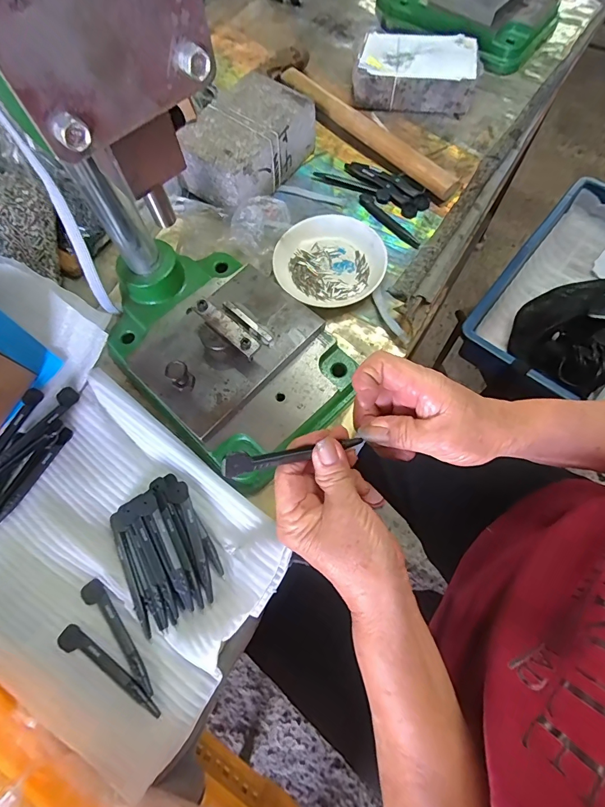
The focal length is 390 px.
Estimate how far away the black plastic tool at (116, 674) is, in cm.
29.6
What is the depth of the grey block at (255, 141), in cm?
45.8
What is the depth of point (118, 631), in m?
0.30
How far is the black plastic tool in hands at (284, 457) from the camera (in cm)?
25.1
